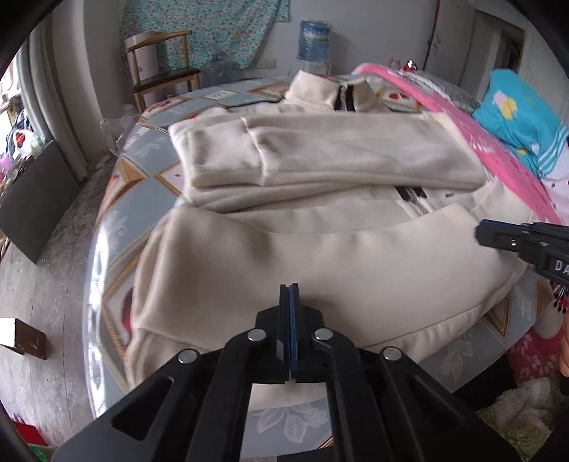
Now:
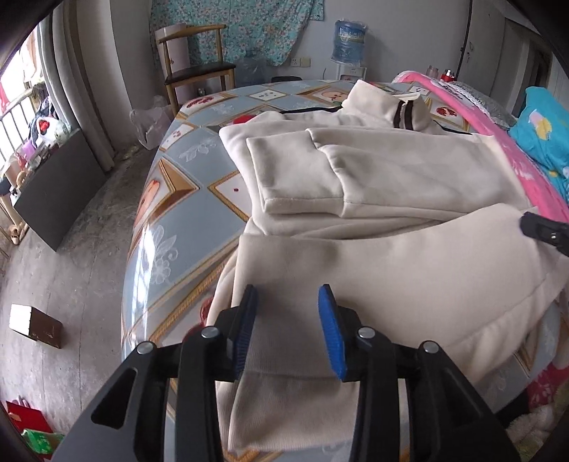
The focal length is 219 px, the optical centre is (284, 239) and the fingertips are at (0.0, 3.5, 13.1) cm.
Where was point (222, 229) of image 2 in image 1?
[162, 206]
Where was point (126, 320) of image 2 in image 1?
[86, 302]
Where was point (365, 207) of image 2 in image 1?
[283, 173]
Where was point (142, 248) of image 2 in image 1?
[100, 232]
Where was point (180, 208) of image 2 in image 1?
[131, 194]
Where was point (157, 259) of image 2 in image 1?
[110, 237]
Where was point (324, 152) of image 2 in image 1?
[251, 134]
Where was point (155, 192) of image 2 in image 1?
[113, 185]
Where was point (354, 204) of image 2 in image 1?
[271, 172]
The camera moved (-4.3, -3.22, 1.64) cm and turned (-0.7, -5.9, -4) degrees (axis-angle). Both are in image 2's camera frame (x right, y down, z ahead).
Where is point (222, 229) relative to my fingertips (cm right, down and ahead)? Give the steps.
In image 1: (162, 206)
Lens distortion: too large to triangulate
Depth by eye ≈ 17.9 cm
Right of the camera ≈ -5.2 cm
Down from the camera ≈ -0.9 cm
Offset = (right, down, depth) - fingertips = (-5.2, -0.9, 17.9) - (0.0, 3.5, 13.1) = (-5.2, -4.4, 4.8) cm
Would closing now pinch that exact spot? no
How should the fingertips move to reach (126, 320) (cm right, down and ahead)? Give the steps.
In image 1: (86, 302)
Lens distortion: too large to triangulate
Depth by eye ≈ 14.0 cm
Right of the camera ≈ -13.3 cm
Down from the camera ≈ 6.9 cm
Offset = (right, down, depth) - fingertips = (-13.3, 6.9, 14.0) - (0.0, 3.5, 13.1) = (-13.3, 3.4, 0.9) cm
Would closing now pinch that exact spot? no
